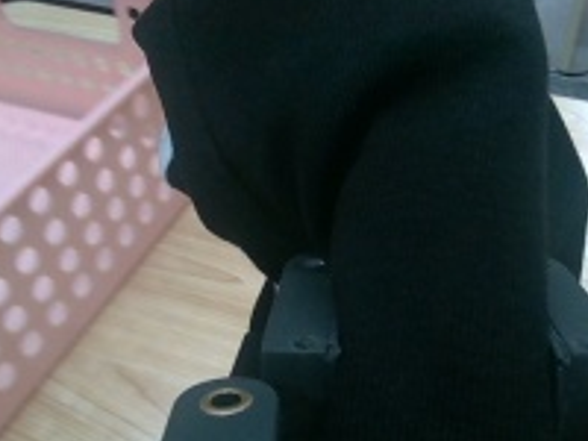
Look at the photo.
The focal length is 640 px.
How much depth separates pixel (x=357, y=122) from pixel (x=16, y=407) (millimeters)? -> 163mm
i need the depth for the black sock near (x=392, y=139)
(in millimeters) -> 83mm
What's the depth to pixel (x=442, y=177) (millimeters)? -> 78mm
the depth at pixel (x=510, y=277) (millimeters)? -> 73mm
